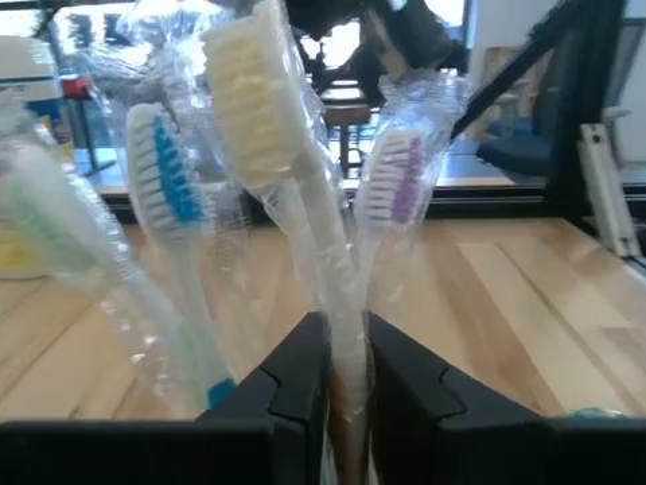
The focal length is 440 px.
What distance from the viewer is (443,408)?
61 millimetres

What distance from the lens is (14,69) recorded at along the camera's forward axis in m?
0.357

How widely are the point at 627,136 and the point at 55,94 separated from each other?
423.4 cm

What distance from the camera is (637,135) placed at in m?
3.589

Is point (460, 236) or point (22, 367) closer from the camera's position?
point (22, 367)

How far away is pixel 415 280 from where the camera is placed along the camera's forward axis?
0.395 metres

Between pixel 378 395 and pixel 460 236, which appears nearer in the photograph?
pixel 378 395

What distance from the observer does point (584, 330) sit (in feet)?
1.044

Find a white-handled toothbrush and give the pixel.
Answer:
(272, 148)

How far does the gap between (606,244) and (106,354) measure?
471mm

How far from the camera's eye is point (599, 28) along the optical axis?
44.8cm

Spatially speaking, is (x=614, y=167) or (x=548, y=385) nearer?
(x=548, y=385)

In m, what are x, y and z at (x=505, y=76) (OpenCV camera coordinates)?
(0.193, -0.176, 0.470)

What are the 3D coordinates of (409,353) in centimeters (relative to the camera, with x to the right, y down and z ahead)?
(1.6, 2.0, 8.0)

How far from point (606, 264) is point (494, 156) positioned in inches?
80.08

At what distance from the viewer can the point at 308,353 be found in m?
0.079

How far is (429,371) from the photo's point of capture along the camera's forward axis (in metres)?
0.073

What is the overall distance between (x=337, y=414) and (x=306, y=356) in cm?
1.4
